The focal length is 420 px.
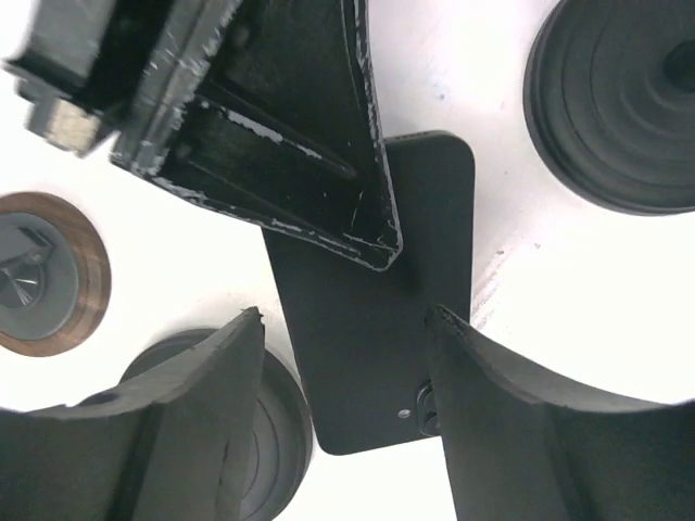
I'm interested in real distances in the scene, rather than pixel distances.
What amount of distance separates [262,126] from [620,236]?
0.166m

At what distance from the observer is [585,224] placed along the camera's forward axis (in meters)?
0.189

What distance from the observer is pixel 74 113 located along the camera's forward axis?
0.075 m

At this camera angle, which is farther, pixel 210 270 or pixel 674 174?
pixel 210 270

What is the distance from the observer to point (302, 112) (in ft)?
0.353

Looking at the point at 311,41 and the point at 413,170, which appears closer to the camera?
the point at 311,41

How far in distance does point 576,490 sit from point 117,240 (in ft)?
0.800

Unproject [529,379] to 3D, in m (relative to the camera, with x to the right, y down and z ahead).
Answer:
(0.033, 0.021, 0.077)

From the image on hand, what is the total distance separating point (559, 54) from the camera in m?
0.174

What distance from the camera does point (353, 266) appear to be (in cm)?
14.7

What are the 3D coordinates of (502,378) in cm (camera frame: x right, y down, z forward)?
(3.0, 2.2, 8.3)

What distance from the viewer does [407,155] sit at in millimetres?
130

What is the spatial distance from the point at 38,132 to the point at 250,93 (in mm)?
46

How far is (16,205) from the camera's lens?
23.2 cm

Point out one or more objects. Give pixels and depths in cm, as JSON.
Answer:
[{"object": "black phone", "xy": [369, 369], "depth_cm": 16.7}, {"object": "empty black round stand", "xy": [619, 98], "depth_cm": 16.8}]

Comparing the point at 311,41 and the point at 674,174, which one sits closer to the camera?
the point at 311,41

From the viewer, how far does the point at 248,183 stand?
0.366ft

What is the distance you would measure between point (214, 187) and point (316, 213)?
0.098 ft
